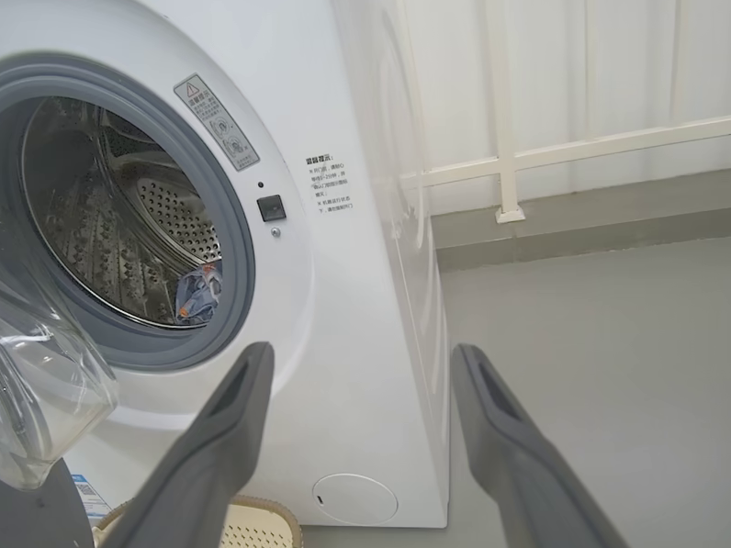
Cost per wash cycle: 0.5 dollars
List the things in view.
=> Washing machine, crumpled fabric, beige basket, white railing, grey floor, gripper fingers
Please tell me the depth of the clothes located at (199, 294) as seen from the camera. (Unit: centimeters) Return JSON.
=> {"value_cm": 59.3}
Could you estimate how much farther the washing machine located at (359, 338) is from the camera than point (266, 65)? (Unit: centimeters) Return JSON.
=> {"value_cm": 9.4}
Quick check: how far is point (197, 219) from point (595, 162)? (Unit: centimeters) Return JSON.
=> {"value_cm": 109.5}
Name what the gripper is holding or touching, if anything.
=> Nothing
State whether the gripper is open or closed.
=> Open
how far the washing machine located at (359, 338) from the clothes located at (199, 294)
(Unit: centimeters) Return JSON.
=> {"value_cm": 26.9}
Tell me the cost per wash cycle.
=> The cost per wash cycle is 0.5 dollars.
